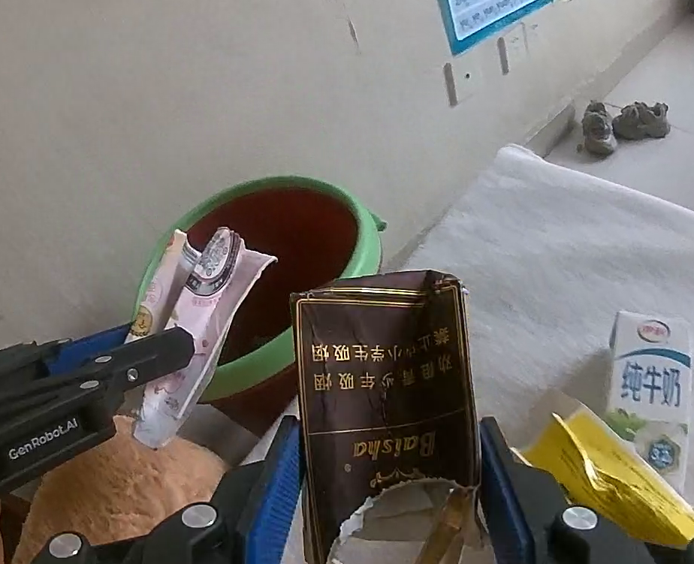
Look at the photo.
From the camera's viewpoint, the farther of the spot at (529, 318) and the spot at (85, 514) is the spot at (529, 318).
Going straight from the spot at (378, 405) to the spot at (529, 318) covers 22.5 centimeters.
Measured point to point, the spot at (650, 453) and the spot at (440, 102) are 72.2 centimeters apart.
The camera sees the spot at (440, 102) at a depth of 78.0 centimeters.
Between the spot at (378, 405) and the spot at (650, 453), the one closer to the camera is the spot at (378, 405).
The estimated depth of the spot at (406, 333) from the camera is 12.6 centimeters.
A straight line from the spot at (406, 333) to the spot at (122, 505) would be 21.1 centimeters long.
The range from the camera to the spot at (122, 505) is 22.3 centimeters.
